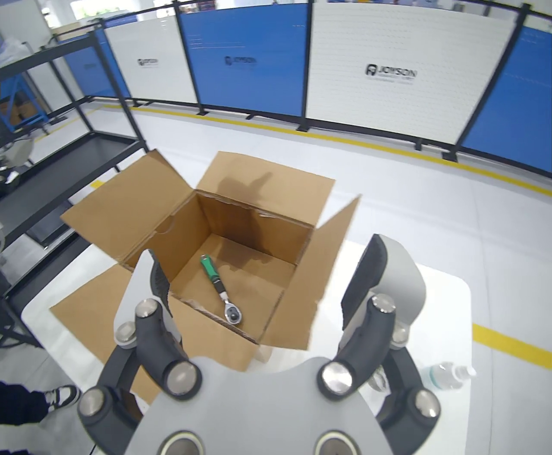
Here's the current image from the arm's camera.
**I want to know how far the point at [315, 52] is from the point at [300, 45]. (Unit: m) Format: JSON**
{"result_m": 0.149}

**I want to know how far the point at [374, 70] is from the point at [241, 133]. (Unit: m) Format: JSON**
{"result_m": 1.451}

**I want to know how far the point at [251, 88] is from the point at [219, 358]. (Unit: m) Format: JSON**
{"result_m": 2.687}

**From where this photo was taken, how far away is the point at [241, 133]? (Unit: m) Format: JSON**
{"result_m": 2.381}

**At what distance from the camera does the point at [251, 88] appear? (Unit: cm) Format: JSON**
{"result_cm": 229.1}

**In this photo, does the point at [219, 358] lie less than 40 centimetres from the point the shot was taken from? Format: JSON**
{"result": true}

